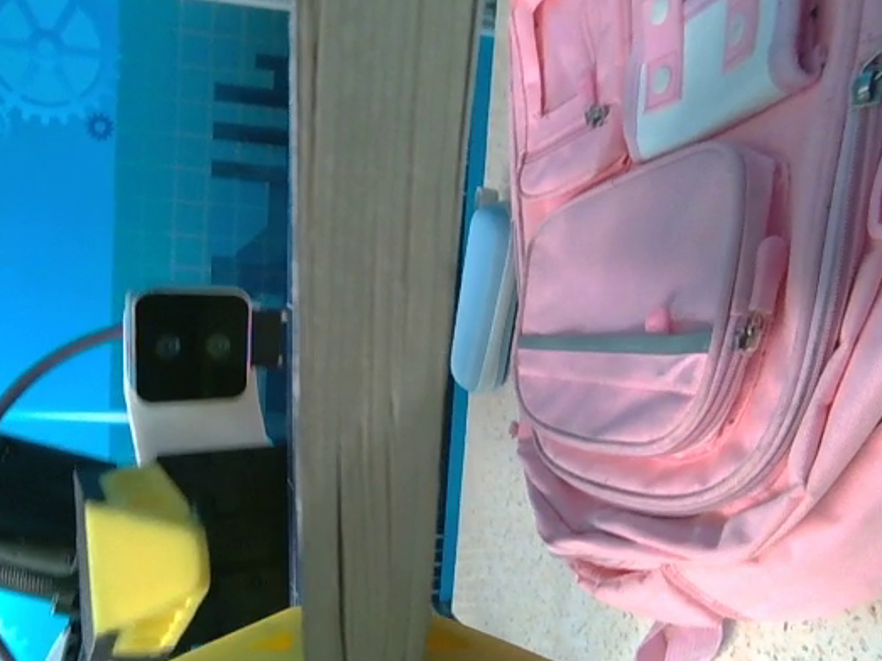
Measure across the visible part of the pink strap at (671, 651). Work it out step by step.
Physical span ~ 4.5 cm
Opposite edges: (637, 651), (718, 651)
Span in pixels = 718 - 637 = 81 px
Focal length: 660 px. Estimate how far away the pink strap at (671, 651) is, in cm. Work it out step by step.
Depth = focal length * physical span / span in pixels = 660 * 4.5 / 81 = 36.7 cm
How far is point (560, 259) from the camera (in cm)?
42.1
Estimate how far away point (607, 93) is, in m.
0.376
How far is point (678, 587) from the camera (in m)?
0.307
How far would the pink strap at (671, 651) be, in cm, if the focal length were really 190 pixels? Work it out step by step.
Depth = focal length * physical span / span in pixels = 190 * 4.5 / 81 = 10.6 cm
